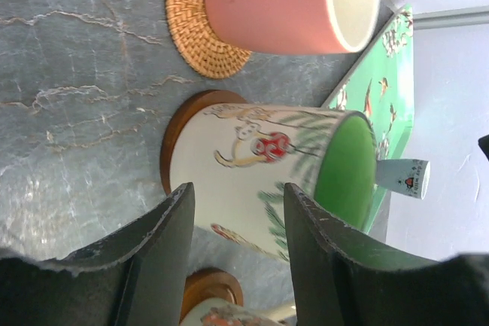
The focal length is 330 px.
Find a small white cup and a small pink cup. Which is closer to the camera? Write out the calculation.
Small white cup: at (402, 174), depth ≈ 57.2 cm
Small pink cup: at (285, 10), depth ≈ 18.8 cm
Compare the depths: 18.8 < 57.2
Closer to the camera: small pink cup
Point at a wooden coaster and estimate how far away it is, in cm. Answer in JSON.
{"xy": [208, 98], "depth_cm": 24.9}
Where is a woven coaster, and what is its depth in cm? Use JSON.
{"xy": [217, 59], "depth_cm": 25.8}
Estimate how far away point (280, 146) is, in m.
0.181
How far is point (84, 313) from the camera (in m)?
0.051
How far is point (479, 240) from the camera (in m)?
0.701
